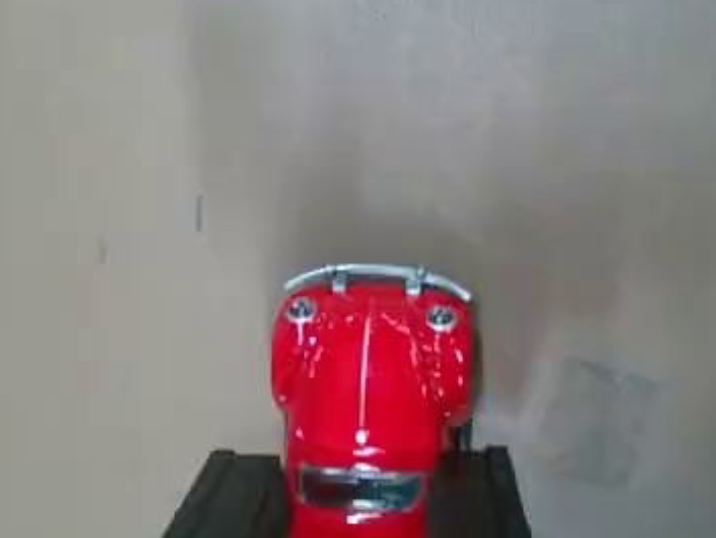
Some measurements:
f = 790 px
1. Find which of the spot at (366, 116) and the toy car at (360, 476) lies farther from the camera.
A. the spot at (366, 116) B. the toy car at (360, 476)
A
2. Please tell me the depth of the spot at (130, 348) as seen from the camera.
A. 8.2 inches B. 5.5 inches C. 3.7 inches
A
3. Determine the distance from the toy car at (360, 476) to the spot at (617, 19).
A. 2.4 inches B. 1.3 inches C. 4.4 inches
C
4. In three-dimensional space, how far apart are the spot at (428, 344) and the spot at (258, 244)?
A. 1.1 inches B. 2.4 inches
B
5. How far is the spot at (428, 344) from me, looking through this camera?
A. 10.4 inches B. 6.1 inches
B
